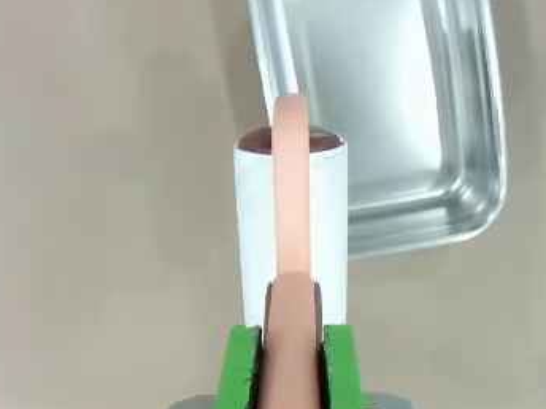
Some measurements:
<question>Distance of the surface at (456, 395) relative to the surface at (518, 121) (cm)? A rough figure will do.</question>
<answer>22 cm</answer>
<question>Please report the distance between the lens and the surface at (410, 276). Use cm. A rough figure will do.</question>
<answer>39 cm</answer>
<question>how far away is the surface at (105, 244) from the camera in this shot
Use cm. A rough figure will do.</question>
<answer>39 cm</answer>
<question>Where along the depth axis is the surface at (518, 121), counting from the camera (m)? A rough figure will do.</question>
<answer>0.36 m</answer>
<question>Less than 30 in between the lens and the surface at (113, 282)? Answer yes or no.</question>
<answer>yes</answer>
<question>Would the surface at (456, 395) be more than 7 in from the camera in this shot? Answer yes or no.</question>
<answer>yes</answer>
